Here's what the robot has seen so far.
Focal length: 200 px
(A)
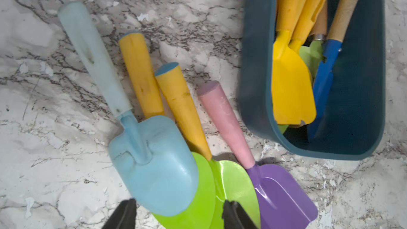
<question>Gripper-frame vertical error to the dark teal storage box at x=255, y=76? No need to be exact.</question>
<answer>14 millimeters up.</answer>
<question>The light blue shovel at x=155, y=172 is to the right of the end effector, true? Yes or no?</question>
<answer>No.</answer>
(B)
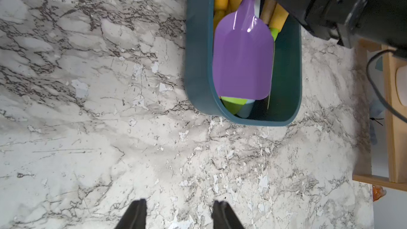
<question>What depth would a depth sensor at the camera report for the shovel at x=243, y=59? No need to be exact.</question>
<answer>212 millimeters.</answer>
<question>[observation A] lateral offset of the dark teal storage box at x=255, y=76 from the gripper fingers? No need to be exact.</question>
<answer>78 millimeters to the right.</answer>
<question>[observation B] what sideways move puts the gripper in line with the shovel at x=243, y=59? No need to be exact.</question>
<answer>68 millimeters to the right.</answer>
